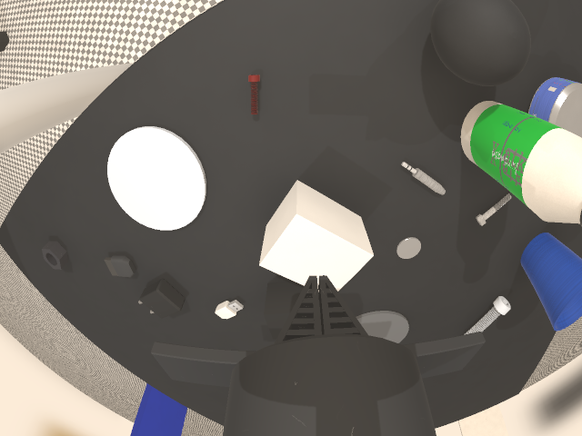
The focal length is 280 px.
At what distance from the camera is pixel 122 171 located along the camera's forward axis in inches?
8.05

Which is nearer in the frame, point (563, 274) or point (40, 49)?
point (563, 274)

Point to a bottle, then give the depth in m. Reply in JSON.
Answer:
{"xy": [527, 159], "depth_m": 0.113}

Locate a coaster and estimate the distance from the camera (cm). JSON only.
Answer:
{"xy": [156, 178], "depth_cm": 20.8}

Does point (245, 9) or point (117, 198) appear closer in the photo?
point (245, 9)

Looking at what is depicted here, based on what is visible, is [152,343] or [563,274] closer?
[563,274]

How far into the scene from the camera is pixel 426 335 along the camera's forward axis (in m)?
0.322

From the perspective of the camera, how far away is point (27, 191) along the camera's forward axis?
0.220 metres

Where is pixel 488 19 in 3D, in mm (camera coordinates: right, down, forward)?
(101, -101, 89)

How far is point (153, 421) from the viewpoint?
3.486 feet

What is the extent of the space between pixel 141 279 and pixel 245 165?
188mm

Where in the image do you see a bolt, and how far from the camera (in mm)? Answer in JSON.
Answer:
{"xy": [254, 93], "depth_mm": 171}

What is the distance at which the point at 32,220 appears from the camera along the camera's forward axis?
0.242m

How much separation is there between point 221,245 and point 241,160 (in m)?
0.086

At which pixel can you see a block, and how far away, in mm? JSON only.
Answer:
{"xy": [315, 239], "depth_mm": 175}

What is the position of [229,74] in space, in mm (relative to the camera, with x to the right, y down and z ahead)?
(-42, -98, 170)

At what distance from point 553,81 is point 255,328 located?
0.401 m

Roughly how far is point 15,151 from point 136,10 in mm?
974

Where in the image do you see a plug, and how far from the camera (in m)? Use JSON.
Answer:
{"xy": [425, 179], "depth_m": 0.198}

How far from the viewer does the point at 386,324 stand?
0.299 m

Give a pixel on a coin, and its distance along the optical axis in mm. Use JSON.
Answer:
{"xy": [408, 248], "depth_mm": 241}

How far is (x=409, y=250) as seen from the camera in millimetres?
242

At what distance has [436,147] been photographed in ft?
0.628
